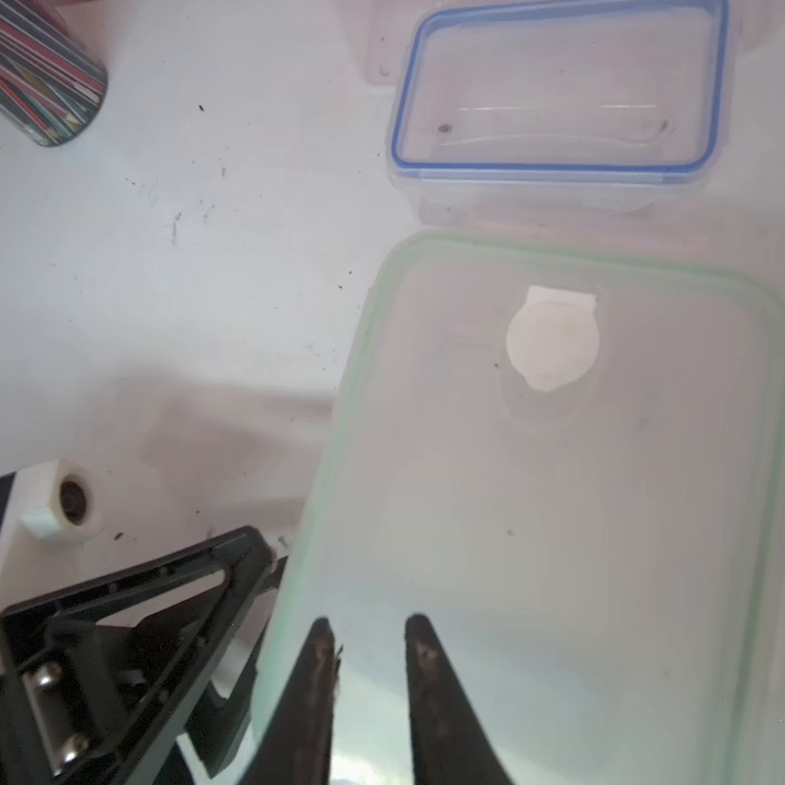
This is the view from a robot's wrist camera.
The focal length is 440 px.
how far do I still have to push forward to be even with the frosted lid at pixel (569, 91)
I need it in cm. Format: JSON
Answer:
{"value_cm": 23.2}
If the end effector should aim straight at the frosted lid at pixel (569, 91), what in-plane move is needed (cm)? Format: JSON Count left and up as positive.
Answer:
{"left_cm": -11.2, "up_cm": 11.9}
